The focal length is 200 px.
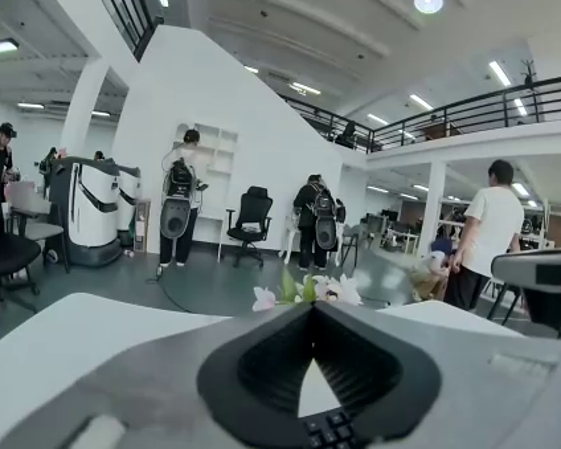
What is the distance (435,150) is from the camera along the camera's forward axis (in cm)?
300.6

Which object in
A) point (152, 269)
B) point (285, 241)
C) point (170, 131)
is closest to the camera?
point (152, 269)

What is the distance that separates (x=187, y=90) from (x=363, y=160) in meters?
4.391

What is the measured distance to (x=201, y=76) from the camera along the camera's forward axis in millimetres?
2576

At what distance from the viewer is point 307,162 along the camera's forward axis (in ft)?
11.022

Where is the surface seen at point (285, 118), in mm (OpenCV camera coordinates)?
(48, -1785, 3085)

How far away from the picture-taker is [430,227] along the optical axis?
3159 millimetres

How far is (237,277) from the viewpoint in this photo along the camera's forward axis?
7.817 feet

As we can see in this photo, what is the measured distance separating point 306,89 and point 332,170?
4768 mm

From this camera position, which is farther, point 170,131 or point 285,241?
point 285,241

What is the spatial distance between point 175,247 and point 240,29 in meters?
6.265

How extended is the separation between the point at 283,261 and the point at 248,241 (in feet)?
2.468

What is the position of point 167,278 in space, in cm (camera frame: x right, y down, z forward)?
(-118.0, 57.9, 197.3)

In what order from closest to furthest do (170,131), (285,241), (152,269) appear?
(152,269), (170,131), (285,241)

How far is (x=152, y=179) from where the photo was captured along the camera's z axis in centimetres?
268.1

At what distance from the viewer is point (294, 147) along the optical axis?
10.594 ft

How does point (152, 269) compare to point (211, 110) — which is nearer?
point (152, 269)

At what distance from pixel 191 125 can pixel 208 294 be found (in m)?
2.348

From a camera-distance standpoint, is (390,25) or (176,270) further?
(390,25)

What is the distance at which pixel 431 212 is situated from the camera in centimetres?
315.5

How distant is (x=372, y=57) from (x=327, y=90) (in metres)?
2.159

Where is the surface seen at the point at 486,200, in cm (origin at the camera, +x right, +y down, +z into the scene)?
(155.6, -13.8, 105.1)

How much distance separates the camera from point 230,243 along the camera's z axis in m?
3.227
